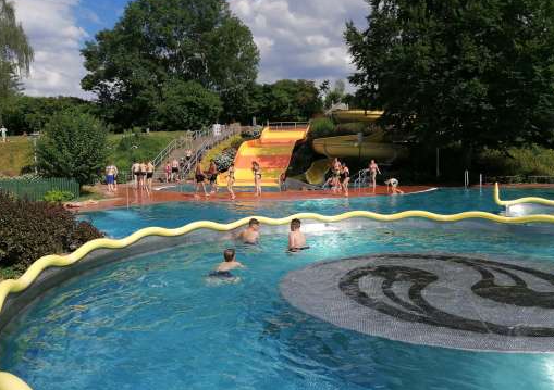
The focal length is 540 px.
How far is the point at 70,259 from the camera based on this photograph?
32.2ft

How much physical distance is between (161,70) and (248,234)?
183 ft

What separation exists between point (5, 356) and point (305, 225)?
9.44m

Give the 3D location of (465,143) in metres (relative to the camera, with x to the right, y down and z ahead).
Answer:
(11.06, -3.00, 31.71)

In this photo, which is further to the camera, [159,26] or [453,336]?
[159,26]

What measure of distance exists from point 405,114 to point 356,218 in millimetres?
17777

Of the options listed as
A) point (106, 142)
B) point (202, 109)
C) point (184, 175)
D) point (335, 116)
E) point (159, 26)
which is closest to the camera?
point (106, 142)

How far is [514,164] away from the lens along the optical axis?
3447 centimetres

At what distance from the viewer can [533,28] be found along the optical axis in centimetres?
2827

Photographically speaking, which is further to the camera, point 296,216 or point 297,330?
point 296,216

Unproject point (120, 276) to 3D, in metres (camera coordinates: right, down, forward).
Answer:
(-3.08, 1.61, 10.67)

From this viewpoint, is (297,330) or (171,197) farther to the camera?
(171,197)

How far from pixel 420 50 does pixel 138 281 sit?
75.9 feet

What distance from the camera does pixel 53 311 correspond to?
8.42m

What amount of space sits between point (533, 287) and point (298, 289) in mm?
3860

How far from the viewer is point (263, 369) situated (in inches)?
243

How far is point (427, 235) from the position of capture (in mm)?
14595

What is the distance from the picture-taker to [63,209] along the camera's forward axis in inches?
485

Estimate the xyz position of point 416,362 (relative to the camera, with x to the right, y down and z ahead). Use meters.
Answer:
(1.60, 1.92, 6.15)

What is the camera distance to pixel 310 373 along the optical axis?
6003 mm

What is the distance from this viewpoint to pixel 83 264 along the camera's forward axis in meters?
10.5

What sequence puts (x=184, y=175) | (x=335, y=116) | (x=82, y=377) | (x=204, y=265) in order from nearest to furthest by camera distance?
(x=82, y=377)
(x=204, y=265)
(x=184, y=175)
(x=335, y=116)

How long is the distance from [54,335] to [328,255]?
652 cm
